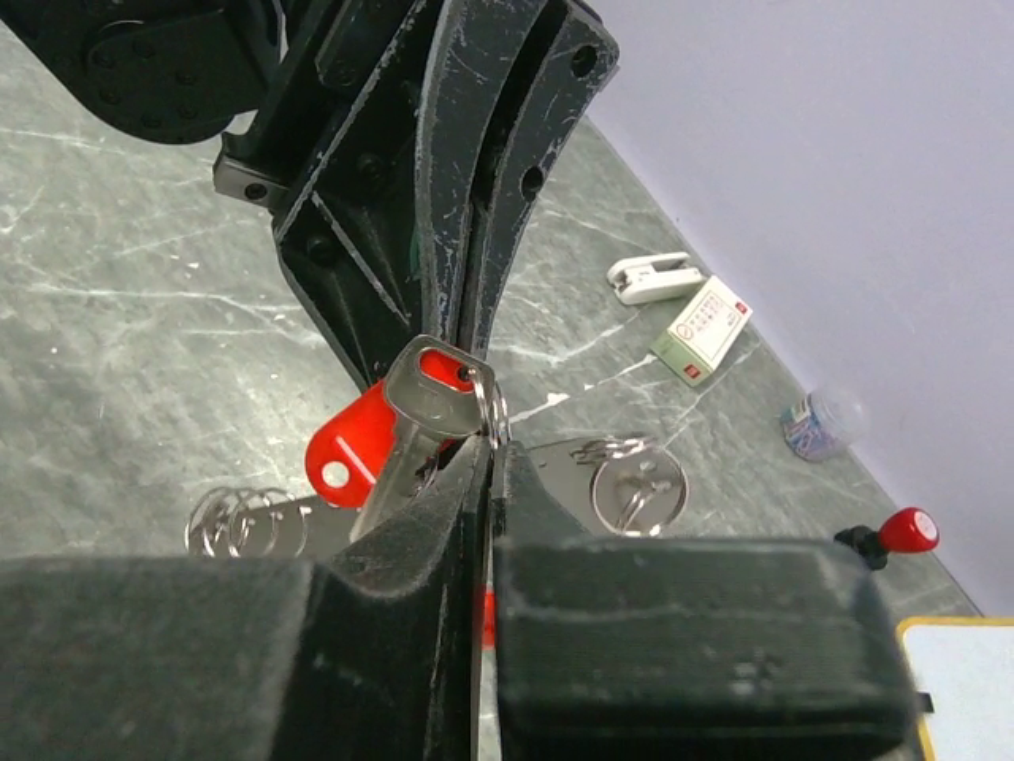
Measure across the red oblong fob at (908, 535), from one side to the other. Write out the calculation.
True span ≈ 3.5 cm
Opposite edges: (908, 508), (908, 552)
Apparent span = 552 - 508 = 44 px
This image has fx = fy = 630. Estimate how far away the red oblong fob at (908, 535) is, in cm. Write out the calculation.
Depth = focal length · true span / apparent span = 630 · 3.5 / 44 = 50.1 cm
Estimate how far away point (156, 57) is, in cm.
20.0
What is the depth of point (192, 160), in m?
0.473
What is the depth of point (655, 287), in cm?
58.9
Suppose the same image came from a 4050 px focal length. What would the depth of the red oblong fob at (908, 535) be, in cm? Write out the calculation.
Depth = focal length · true span / apparent span = 4050 · 3.5 / 44 = 322.2 cm
